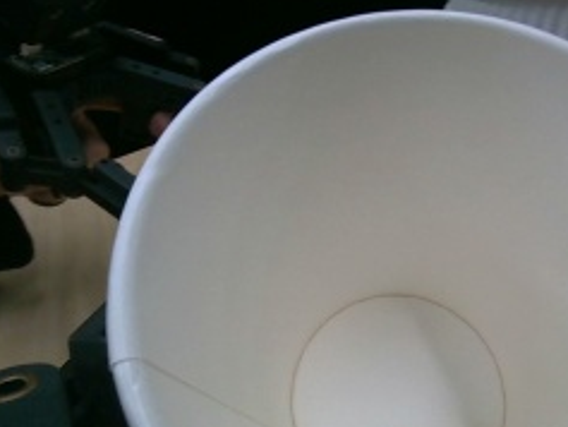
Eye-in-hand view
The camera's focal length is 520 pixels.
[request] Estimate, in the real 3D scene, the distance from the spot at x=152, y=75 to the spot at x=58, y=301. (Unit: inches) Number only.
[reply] 7.5
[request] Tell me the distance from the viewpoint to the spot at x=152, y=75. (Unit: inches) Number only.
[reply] 11.0
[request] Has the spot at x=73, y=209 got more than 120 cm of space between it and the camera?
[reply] Nope
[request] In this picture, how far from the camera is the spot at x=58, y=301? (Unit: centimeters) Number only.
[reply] 38.6
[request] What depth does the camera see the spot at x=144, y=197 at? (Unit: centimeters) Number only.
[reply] 7.1
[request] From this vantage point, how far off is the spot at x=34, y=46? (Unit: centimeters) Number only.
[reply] 25.6
